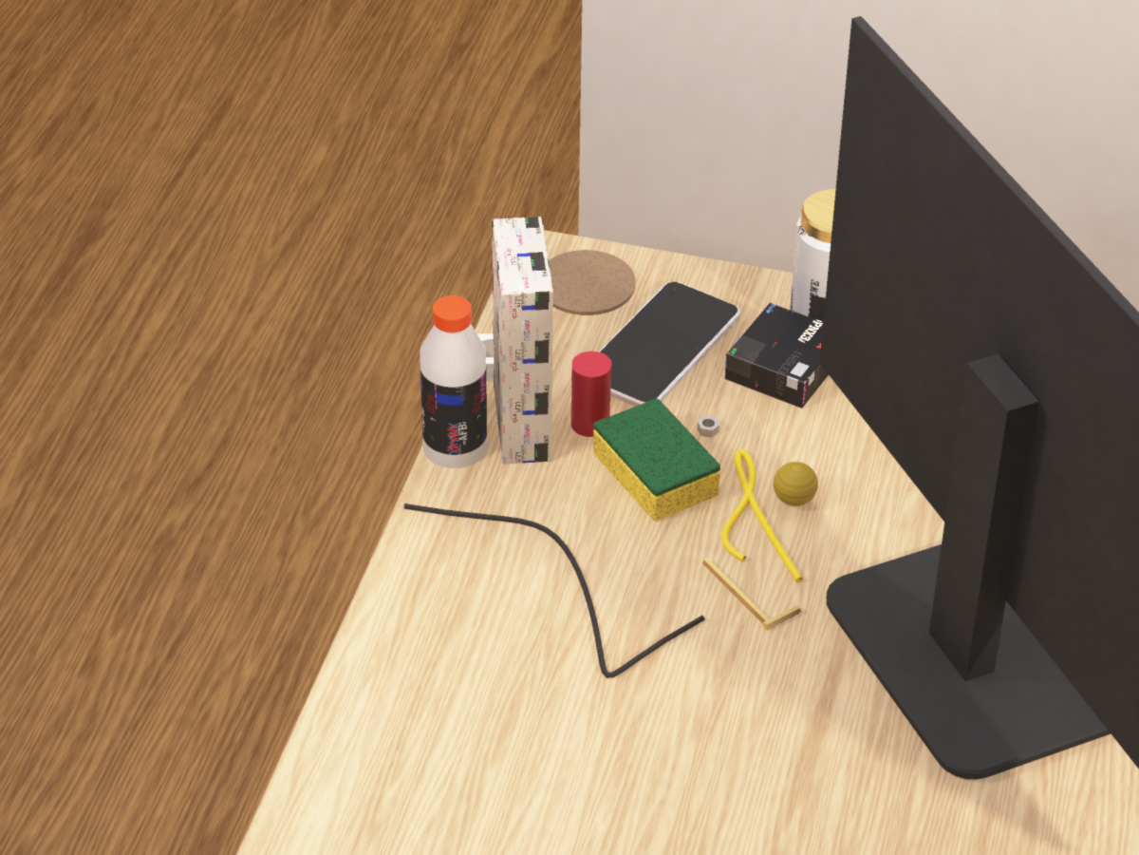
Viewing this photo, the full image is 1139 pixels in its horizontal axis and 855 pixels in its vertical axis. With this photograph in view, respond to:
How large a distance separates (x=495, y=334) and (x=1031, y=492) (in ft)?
1.652

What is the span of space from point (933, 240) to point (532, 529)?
42.1cm

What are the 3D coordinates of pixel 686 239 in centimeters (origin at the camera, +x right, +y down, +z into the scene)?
(11.8, -18.9, 277.0)

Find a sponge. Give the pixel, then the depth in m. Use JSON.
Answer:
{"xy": [656, 459], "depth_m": 2.202}

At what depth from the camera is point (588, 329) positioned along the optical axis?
2.376 meters

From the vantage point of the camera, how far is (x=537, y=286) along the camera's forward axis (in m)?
2.134

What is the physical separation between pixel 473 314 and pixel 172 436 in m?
0.467

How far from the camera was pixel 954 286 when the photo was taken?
1.960m

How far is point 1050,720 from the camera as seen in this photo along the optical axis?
2030mm

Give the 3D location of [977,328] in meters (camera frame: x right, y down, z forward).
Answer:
(0.288, -0.070, 1.945)

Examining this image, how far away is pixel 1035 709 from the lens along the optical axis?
6.687ft

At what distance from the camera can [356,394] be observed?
12.131ft

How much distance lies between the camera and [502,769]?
2.002 metres

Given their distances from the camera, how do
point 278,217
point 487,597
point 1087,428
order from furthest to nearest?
1. point 278,217
2. point 487,597
3. point 1087,428

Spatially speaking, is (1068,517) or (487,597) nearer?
(1068,517)

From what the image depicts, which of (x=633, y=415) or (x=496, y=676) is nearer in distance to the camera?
(x=496, y=676)

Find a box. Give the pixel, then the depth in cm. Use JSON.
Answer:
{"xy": [522, 339], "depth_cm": 215.9}

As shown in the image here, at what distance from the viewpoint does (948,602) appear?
6.719 feet

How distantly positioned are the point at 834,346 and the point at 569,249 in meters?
0.362
